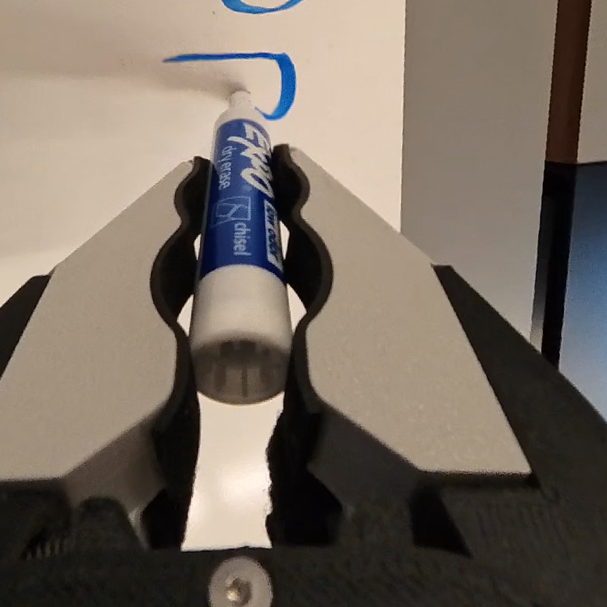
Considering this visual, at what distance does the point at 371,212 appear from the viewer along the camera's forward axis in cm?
11.1

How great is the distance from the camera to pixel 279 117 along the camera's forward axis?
0.188 metres

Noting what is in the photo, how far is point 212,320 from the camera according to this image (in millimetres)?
90

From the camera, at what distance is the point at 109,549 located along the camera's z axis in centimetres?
6.0

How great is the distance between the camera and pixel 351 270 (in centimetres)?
9.6

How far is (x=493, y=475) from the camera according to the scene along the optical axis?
7.1 centimetres

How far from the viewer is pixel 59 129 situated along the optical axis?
0.512ft

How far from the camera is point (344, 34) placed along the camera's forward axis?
7.42 inches

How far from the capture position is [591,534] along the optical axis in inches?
2.63
